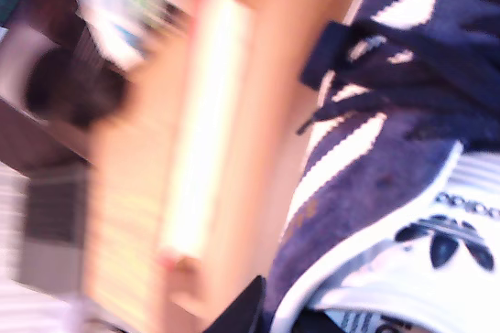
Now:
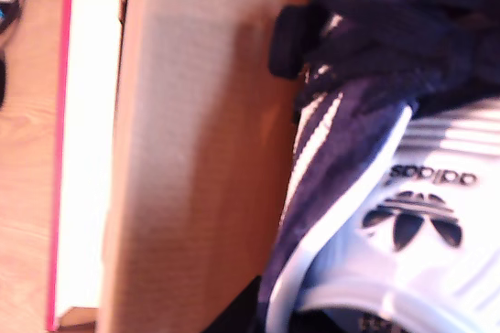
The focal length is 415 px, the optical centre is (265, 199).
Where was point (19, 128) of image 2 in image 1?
[136, 129]
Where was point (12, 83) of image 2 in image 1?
[135, 97]
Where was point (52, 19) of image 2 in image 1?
[176, 60]
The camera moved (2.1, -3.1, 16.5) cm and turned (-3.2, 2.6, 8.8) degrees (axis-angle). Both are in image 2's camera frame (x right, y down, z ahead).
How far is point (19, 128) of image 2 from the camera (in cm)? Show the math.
Match in image 1: (136, 129)
Lens distortion: small
With the camera's turn undone = (136, 129) rotated by (3.2, -2.6, -8.8) degrees = (102, 126)
Parallax in x = 102 - 19 = 83 px
Pixels from centre = 102 - 265 = -163 px
Depth = (focal length · move right - pixels from centre · move ahead) / parallax = (415 · 2.1 - (-163) · 16.5) / 83 = (871.5 - (-2689.5)) / 83 = 3561 / 83 = 42.9 cm
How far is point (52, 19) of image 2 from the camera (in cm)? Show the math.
Match in image 1: (176, 60)
Lens distortion: small
With the camera's turn undone = (176, 60) rotated by (3.2, -2.6, -8.8) degrees = (131, 49)
Parallax in x = 131 - 52 = 79 px
Pixels from centre = 131 - 265 = -134 px
Depth = (focal length · move right - pixels from centre · move ahead) / parallax = (415 · 2.1 - (-134) · 16.5) / 79 = (871.5 - (-2211)) / 79 = 3082.5 / 79 = 39.0 cm
